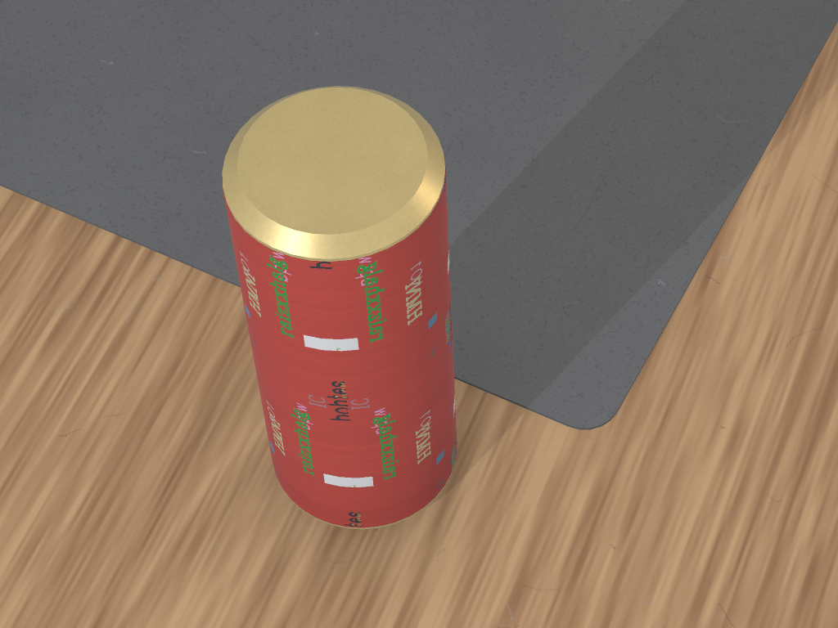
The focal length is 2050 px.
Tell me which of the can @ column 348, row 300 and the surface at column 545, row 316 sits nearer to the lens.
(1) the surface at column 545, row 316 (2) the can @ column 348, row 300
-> 2
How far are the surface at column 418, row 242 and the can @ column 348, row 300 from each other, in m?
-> 0.022 meters
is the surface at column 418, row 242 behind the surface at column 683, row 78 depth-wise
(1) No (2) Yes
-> 1
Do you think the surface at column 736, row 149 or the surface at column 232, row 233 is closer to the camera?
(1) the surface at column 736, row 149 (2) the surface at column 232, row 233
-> 2
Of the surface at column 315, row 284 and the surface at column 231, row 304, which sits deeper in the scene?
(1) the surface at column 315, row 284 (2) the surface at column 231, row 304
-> 2
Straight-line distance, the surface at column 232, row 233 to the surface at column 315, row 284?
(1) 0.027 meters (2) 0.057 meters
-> 1
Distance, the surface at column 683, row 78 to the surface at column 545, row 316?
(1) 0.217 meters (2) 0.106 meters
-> 2
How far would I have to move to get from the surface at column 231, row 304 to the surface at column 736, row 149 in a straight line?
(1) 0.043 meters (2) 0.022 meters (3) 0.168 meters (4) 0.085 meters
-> 3
